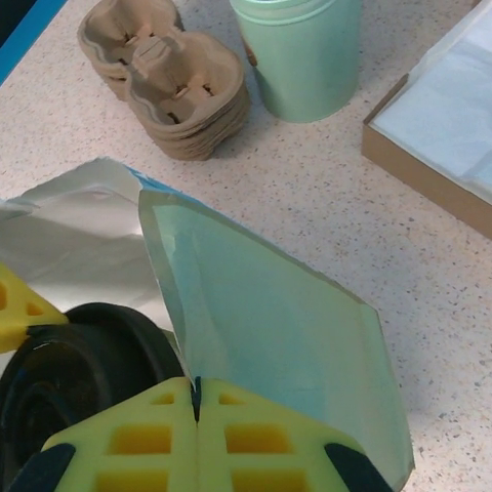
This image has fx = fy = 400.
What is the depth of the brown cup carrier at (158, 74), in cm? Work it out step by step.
Real size ≈ 10.3 cm
Endpoints: (127, 103), (205, 33)
Size in pixels = √((205 − 127)² + (103 − 33)²) = 105 px
Depth = focal length × real size ÷ size in pixels = 400 × 10.3 ÷ 105 = 39.2 cm
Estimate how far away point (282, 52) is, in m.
0.337
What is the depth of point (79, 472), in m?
0.057
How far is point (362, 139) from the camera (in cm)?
39.9
